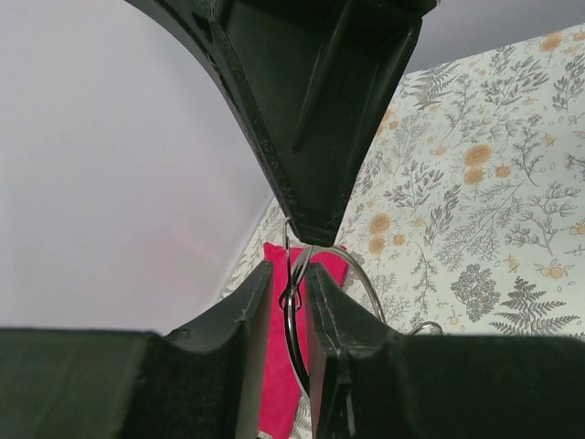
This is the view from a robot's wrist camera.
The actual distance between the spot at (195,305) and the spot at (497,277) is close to 60.6 centimetres.
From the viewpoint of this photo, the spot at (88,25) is 62.1 centimetres away.
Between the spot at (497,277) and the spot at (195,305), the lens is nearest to the spot at (497,277).
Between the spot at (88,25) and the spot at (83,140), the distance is 20.3 centimetres.
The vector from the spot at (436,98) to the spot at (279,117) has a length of 65.4 centimetres.
